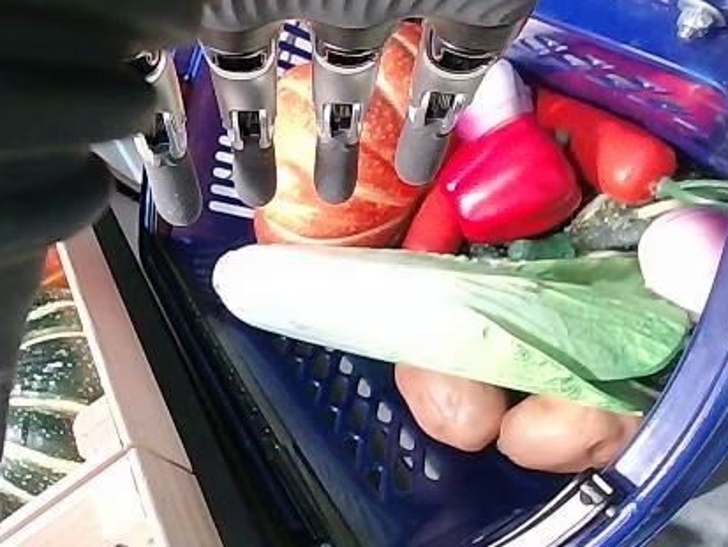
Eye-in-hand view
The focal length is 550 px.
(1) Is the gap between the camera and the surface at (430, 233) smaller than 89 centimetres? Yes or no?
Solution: yes
